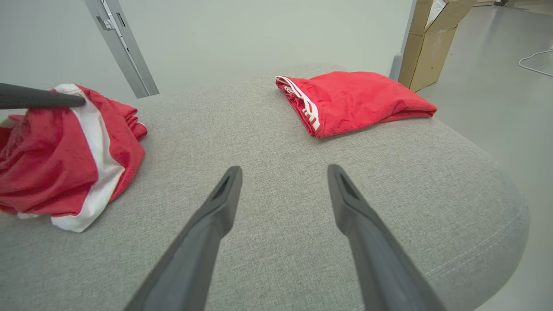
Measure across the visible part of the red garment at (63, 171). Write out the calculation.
Actual span ≈ 14.1 cm
Edges: (51, 218), (86, 88)
Span in pixels = √((86 − 51)² + (218 − 88)²) = 135 px
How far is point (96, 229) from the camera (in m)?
0.203
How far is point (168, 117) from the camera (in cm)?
34.4
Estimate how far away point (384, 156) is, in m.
0.256
